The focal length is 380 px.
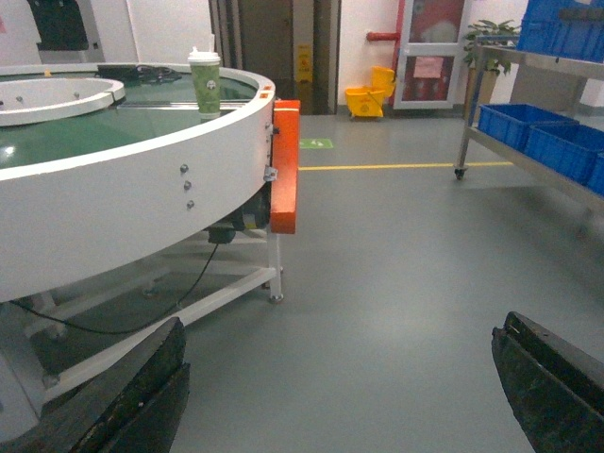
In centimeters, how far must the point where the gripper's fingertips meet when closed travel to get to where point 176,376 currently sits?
5.2

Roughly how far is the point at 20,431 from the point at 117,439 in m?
1.18

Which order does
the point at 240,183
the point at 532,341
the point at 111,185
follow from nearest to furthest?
the point at 532,341 → the point at 111,185 → the point at 240,183

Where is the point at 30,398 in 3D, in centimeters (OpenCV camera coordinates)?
(-68.0, 39.5, 93.0)

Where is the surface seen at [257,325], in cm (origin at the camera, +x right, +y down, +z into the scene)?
(-21.2, 35.2, 152.0)

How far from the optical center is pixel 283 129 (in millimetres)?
1226

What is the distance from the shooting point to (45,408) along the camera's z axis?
119.3cm

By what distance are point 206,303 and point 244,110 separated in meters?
0.70

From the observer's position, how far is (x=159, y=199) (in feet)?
2.74

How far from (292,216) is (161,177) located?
50.3 cm

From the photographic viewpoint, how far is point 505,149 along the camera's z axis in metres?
2.21

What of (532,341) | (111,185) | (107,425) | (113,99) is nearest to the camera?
(107,425)

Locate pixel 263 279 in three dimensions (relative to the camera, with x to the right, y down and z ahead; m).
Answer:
(-0.188, 0.174, 1.536)

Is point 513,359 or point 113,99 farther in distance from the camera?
point 113,99

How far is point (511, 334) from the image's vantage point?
0.315 ft

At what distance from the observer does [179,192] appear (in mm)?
870

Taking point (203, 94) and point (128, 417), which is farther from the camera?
point (203, 94)

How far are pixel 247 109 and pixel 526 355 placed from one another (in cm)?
109.7

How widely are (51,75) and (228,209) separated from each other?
4.830 feet

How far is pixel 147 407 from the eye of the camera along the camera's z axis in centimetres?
8.0

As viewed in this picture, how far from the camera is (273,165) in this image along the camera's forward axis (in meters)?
1.24

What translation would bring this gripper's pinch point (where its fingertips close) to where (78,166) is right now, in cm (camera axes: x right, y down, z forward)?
(-43.3, -15.1, 59.9)

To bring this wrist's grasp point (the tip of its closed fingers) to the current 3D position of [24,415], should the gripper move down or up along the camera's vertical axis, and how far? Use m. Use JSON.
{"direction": "down", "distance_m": 0.412}

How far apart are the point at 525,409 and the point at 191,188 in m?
0.88

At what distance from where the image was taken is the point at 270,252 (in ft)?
4.99

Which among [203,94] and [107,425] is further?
[203,94]

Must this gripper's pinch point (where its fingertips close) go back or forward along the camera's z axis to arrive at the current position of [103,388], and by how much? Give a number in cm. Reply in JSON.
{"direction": "back", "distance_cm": 2.8}
